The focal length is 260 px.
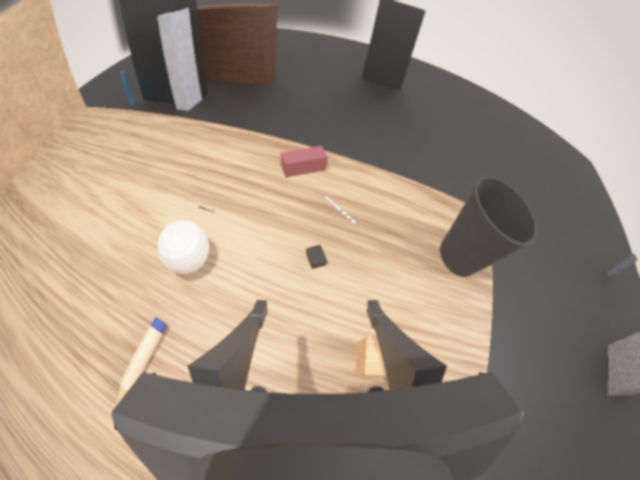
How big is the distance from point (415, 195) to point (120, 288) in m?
0.417

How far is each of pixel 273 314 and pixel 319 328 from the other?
1.93 inches

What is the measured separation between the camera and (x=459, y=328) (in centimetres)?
26.5

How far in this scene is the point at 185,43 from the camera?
1422 millimetres

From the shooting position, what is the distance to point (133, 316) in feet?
0.749

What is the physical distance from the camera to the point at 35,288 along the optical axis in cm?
21.0

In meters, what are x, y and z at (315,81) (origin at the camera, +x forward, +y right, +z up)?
(2.308, -0.045, 1.611)

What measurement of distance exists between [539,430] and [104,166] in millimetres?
2167

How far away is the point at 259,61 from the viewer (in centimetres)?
194.5

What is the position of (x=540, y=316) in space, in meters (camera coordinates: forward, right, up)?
(1.231, 1.466, -0.511)

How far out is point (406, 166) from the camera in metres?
1.744

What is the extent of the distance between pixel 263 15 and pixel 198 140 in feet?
6.794

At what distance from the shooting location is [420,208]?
1.157ft

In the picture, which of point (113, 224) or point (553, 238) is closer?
point (113, 224)

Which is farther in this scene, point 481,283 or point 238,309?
point 481,283

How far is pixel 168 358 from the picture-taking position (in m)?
0.214

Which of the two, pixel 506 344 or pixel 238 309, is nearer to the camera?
pixel 238 309

